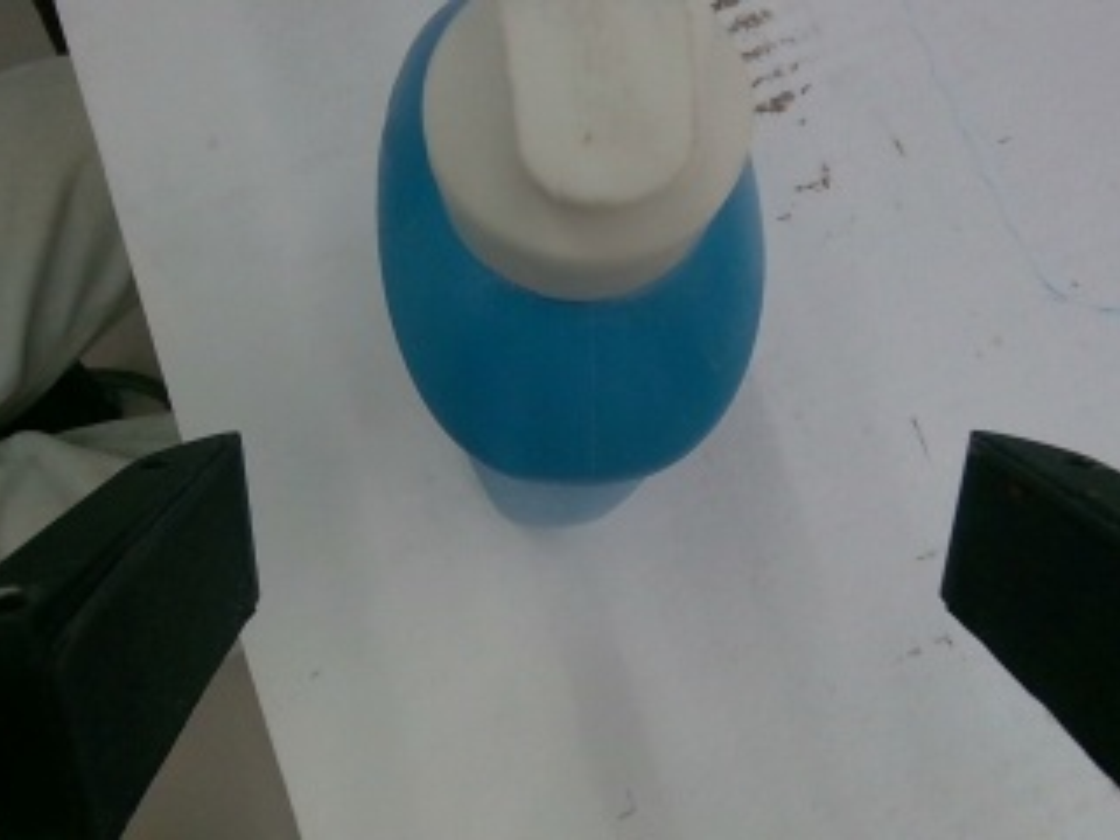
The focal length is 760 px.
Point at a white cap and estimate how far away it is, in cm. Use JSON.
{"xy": [586, 92], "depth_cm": 6.4}
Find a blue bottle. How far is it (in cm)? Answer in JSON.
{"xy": [575, 386], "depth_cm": 9.0}
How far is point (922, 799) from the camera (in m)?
0.242
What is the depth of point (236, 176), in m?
0.273
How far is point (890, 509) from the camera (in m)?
0.256
